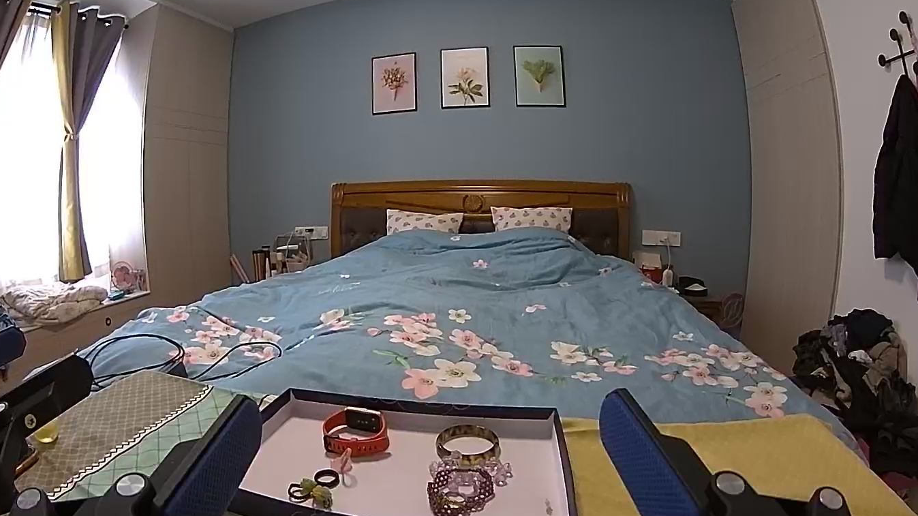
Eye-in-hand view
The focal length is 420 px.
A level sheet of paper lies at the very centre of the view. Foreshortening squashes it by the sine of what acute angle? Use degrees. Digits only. 9
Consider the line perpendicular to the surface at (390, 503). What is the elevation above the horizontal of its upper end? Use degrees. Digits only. 89
